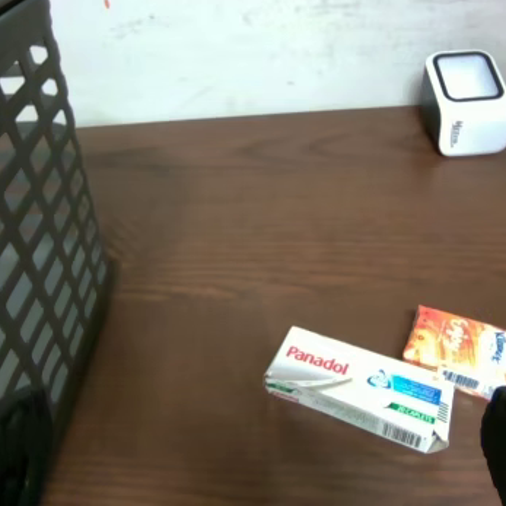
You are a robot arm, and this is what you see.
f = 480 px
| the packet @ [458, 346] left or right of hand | Right |
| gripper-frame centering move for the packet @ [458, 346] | Right 143mm and down 150mm |
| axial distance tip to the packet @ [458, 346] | 210mm |
